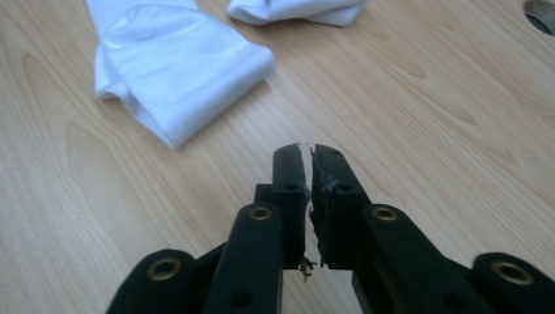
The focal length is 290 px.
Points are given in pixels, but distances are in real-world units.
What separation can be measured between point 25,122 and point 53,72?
0.036 metres

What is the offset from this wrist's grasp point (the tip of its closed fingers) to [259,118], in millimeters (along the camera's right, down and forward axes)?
(-20, -31, 71)

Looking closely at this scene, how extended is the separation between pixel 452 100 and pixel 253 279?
0.723ft

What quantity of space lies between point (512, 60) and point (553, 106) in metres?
0.048

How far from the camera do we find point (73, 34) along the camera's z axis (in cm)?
18.8

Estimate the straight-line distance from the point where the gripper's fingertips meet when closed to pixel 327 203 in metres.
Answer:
0.036

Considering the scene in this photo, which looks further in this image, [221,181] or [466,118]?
[466,118]

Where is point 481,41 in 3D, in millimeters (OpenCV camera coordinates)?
(176, -100, 243)

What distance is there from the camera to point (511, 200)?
0.187 m

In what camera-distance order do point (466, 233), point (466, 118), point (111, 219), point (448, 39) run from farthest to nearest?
point (448, 39), point (466, 118), point (466, 233), point (111, 219)

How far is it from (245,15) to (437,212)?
185 mm

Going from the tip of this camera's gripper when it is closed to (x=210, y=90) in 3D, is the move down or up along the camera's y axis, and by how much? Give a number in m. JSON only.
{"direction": "up", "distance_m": 0.049}

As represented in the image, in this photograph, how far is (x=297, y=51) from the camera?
0.686 feet

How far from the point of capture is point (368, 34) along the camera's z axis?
0.743 ft

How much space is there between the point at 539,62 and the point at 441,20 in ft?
0.298

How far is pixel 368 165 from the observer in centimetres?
18.2

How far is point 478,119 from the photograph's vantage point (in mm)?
209

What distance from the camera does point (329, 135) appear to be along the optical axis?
0.186 meters

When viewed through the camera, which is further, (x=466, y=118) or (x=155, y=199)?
(x=466, y=118)

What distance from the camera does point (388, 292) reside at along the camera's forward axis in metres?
0.058

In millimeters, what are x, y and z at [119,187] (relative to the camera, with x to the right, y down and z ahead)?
(-86, 17, 155)

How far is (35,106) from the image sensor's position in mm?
166

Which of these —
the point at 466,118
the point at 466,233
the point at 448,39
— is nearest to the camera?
the point at 466,233

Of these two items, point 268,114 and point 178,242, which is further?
point 268,114

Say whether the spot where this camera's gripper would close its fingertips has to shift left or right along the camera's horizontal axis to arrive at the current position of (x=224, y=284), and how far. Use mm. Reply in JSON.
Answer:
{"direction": "left", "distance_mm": 18}

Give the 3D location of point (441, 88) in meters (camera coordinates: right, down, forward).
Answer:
(0.126, -0.052, 0.216)

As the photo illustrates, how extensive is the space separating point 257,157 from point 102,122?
94 millimetres
